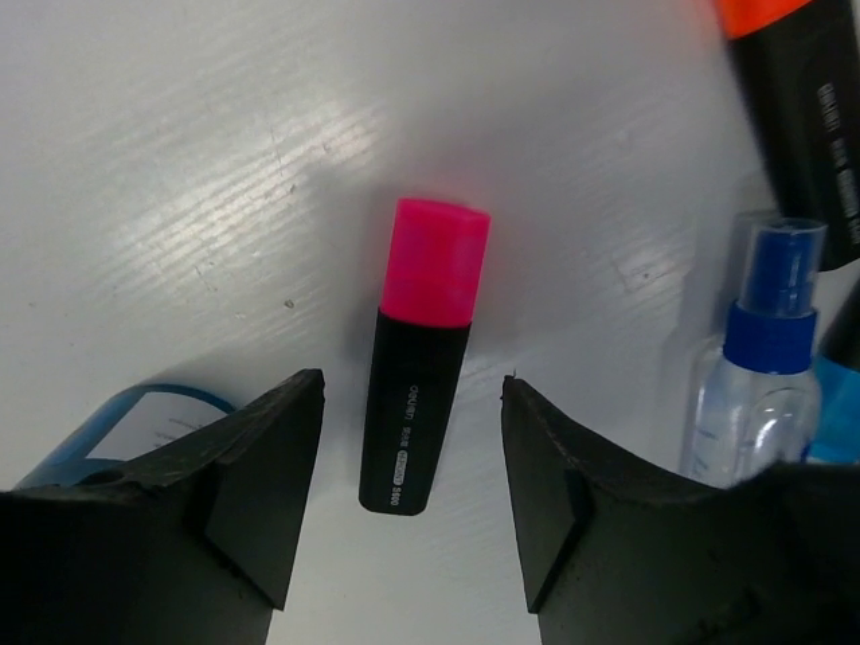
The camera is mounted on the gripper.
[request] is the orange cap seen at (739, 20) more right than the gripper fingers
Reply YES or NO.
[reply] YES
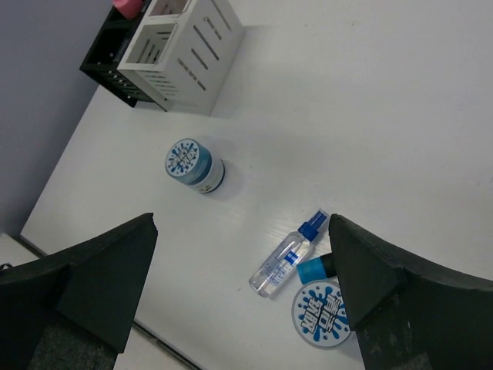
[request] is the blue cap seen at (309, 229) more right than the gripper fingers
Reply YES or NO.
[reply] YES
